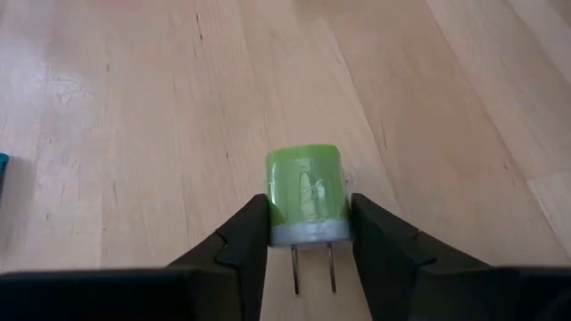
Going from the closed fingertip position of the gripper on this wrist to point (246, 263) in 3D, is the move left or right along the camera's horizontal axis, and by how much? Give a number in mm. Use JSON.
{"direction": "left", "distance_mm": 19}

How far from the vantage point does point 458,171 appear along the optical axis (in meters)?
0.116

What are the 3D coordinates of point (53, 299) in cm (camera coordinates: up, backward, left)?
(-1.7, -3.5, 2.8)

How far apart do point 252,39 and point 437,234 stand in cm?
13.4

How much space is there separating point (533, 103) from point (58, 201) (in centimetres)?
23.3

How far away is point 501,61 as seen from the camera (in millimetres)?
127

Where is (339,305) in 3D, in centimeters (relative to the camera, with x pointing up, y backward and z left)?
(-5.6, -11.0, -2.1)

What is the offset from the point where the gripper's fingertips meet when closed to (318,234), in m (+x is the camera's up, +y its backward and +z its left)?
(-0.005, 0.018, 0.000)

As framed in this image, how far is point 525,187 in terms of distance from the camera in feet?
0.357

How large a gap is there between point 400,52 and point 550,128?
68 millimetres

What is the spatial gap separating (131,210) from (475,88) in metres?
0.170

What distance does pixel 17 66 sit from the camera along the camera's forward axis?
0.204 m

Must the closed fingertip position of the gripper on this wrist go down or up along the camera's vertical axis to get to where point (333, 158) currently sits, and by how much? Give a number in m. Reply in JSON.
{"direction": "up", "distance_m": 0.019}

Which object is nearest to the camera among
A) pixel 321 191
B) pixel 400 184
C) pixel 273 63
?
pixel 321 191

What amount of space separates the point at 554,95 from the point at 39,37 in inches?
12.13

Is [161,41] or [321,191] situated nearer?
[321,191]

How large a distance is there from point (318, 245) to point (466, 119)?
8.4 cm

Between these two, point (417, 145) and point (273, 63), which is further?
point (273, 63)

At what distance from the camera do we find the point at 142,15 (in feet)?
0.629

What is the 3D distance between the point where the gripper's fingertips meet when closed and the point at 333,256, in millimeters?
24

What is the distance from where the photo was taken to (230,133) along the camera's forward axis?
14.6 cm

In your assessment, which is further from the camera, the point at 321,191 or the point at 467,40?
the point at 467,40

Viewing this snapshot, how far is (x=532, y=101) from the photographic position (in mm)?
118

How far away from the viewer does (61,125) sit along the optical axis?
175 millimetres

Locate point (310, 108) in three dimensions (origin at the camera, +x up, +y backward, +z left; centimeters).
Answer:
(2.4, -14.0, -1.3)

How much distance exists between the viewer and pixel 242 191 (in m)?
0.134

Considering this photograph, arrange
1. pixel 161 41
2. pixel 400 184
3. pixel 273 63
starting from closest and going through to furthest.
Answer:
pixel 400 184, pixel 273 63, pixel 161 41
